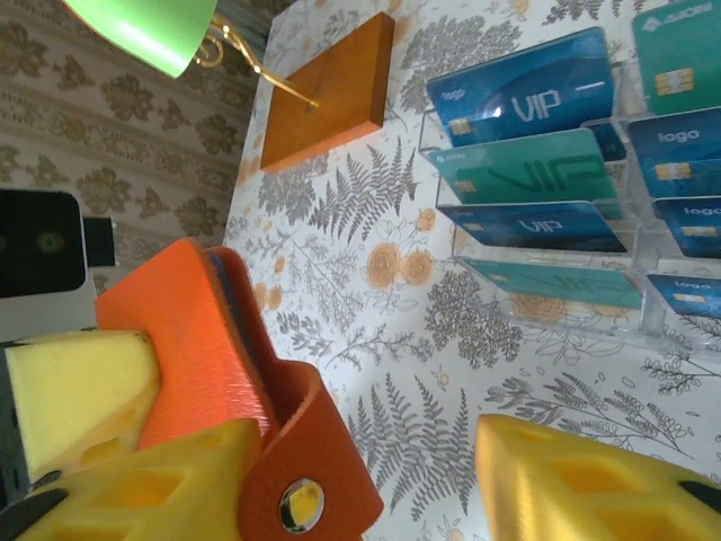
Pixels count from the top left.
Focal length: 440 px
distance from the credit cards seen at (530,169) to the point at (366,378) (inches): 9.0
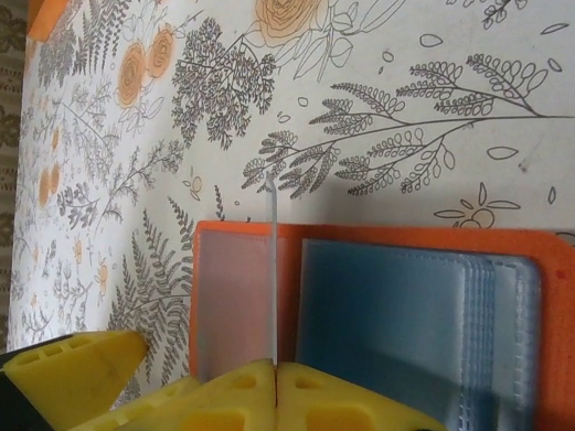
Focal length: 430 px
distance from the point at (315,38) to the point at (21,79) (inches): 24.5
